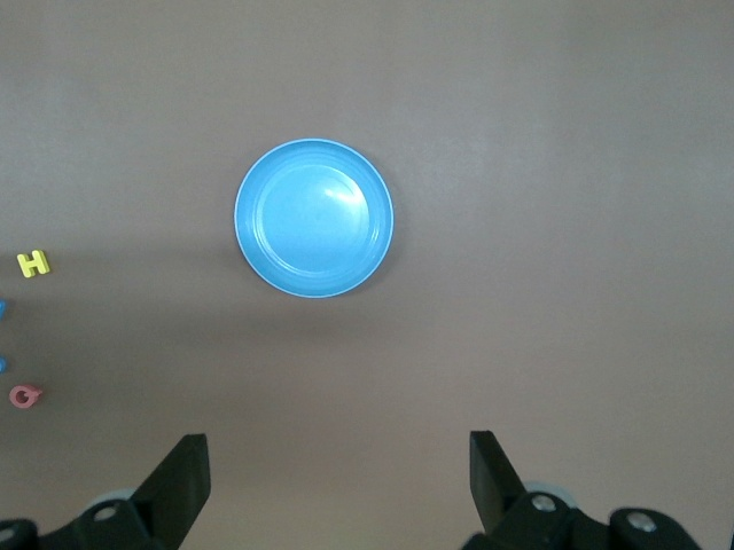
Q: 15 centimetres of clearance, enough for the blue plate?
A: No.
